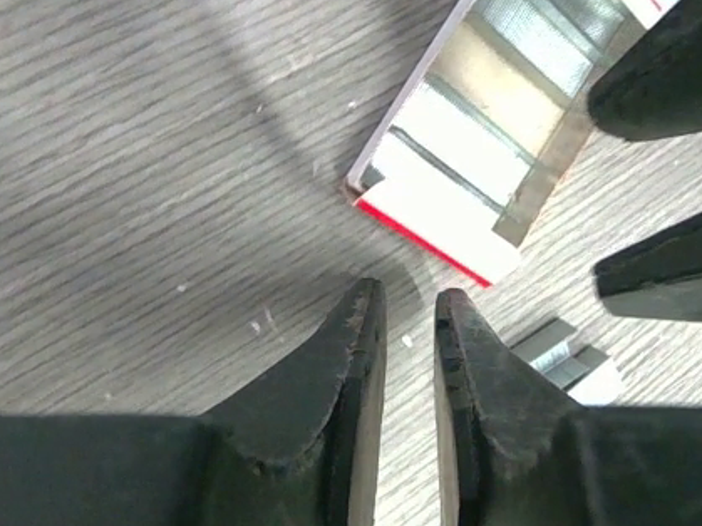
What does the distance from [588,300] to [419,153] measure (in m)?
0.07

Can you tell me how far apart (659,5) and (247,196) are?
0.10 m

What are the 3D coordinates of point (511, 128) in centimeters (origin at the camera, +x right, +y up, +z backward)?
(3.4, 2.8, -14.8)

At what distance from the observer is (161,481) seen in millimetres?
34

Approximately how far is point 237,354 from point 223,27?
6.2 cm

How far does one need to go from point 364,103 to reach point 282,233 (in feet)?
0.10

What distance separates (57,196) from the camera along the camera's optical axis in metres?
0.12

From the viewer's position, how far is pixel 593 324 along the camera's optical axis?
0.18 m

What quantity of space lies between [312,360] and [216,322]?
1.79 inches

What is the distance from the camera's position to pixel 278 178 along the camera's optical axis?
0.14 meters

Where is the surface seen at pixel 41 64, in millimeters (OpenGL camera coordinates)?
(-48, 31, -116)

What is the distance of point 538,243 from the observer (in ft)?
0.55

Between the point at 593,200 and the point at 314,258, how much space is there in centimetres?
7.1

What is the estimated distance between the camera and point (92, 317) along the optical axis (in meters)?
0.13

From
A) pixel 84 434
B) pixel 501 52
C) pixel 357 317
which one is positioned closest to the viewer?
pixel 84 434

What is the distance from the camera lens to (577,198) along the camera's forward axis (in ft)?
0.55

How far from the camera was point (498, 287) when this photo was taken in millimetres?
166

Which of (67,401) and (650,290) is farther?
(67,401)

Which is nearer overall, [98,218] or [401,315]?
[98,218]

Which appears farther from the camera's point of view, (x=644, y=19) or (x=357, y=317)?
(x=644, y=19)

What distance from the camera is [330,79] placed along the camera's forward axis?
13.4 cm

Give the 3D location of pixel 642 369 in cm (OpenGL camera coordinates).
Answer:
(8.0, -2.9, -19.4)

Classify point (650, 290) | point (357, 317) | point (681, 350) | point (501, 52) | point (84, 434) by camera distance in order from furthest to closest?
point (681, 350)
point (501, 52)
point (357, 317)
point (650, 290)
point (84, 434)
